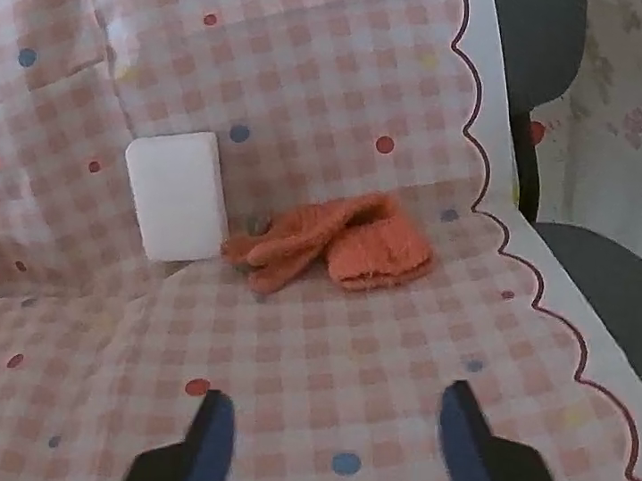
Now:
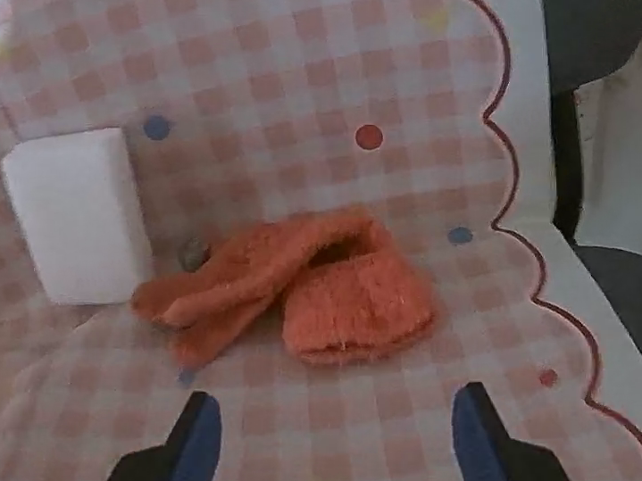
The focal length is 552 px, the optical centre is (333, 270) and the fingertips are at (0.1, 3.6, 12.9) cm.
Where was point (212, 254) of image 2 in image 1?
[275, 223]
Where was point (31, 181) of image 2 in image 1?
[145, 167]
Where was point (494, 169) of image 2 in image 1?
[472, 167]
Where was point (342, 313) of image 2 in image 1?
[369, 254]
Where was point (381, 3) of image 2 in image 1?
[394, 51]
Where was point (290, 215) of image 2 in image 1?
[328, 199]
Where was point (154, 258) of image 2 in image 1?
[229, 230]
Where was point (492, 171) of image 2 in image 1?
[470, 169]
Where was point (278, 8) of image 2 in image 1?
[325, 52]
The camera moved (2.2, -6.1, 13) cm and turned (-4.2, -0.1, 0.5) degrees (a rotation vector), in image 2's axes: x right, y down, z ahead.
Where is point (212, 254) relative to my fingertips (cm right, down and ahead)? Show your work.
Same point in image 1: (275, 223)
Lens distortion: small
With the camera's turn undone = (275, 223) rotated by (4.2, 0.1, -0.5) degrees = (275, 182)
Shift in y = 182 - 254 = -72 px
Pixels from centre = 182 - 270 = -88 px
Depth = (focal length * move down - pixels from centre * move ahead) / shift = (552 * (-6.1) - (-88) * 13) / (-72) = (-3367.2 - (-1144)) / (-72) = -2223.2 / (-72) = 30.9 cm
Right of the camera = (x - centre x) * depth / focal length = (212 - 333) * 30.9 / 552 = -6.8 cm
Down from the camera = (y - centre y) * depth / focal length = (254 - 270) * 30.9 / 552 = -0.9 cm
From the fingertips = (right, down, depth) - fingertips = (-6.8, -0.9, 30.9) - (0.1, 3.6, 12.9) = (-6.9, -4.5, 18.0) cm
Would the fingertips close on that exact spot? no
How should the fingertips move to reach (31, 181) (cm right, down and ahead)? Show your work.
Same point in image 1: (145, 167)
Lens distortion: too large to triangulate
Depth ~ 26.7 cm
Right of the camera ~ -16.5 cm
Down from the camera ~ -4.9 cm
From the fingertips = (right, down, depth) - fingertips = (-16.5, -4.9, 26.7) - (0.1, 3.6, 12.9) = (-16.6, -8.5, 13.8) cm
Would the fingertips close on that exact spot? no
